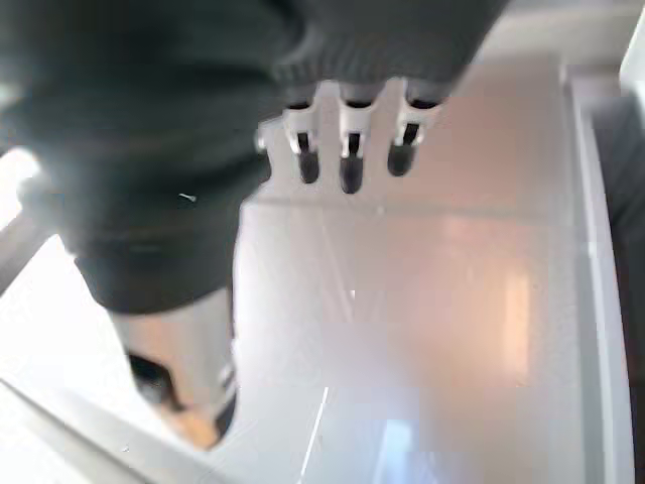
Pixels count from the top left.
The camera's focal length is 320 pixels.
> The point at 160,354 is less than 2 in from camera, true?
nope
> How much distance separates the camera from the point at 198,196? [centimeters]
approximately 5.8 cm
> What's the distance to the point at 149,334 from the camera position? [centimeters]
approximately 6.8 cm
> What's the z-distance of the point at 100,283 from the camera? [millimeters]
approximately 62 mm
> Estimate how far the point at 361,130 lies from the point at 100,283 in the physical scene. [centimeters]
approximately 13.8 cm
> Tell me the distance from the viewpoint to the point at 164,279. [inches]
approximately 2.5 in
